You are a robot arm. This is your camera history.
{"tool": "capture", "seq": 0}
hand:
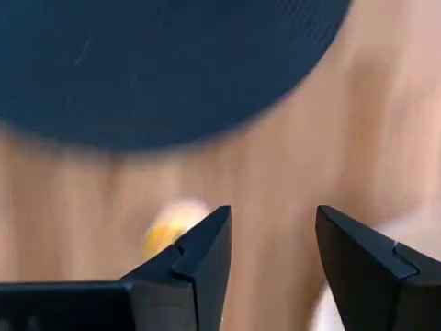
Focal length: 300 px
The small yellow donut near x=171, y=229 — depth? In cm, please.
23.9 centimeters
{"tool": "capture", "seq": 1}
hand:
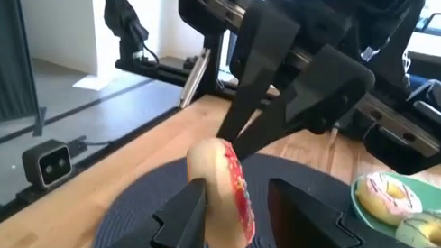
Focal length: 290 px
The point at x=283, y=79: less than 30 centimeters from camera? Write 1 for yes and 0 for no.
1
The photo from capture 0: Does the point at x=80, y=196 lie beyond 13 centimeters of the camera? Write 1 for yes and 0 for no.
1
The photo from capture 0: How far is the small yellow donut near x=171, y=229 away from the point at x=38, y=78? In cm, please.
14.4 centimeters
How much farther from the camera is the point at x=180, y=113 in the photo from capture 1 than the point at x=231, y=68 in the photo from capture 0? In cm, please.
39.1 centimeters
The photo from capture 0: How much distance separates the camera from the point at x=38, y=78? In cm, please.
22.2 centimeters
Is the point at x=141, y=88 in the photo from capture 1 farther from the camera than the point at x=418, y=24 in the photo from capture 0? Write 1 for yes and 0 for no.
1
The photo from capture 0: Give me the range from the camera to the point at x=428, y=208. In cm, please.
23.5 centimeters
